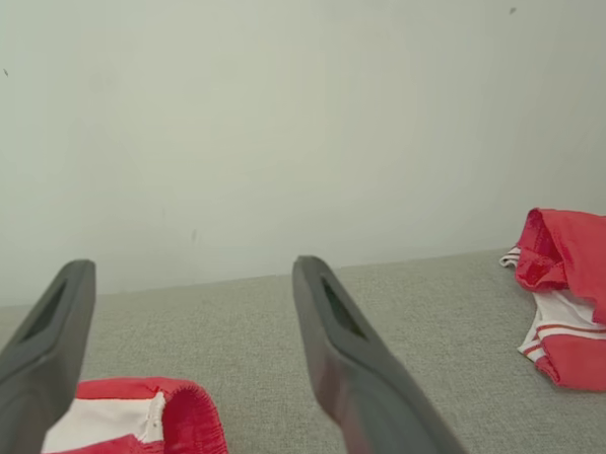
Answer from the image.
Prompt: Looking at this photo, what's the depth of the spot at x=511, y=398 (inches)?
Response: 11.8 inches

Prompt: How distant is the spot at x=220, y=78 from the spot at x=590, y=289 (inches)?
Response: 16.6 inches

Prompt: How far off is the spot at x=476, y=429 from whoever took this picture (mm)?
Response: 279 millimetres

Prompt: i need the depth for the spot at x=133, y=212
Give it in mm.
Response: 629 millimetres

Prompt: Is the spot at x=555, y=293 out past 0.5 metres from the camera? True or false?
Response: false

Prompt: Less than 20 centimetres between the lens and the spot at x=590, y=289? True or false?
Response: false

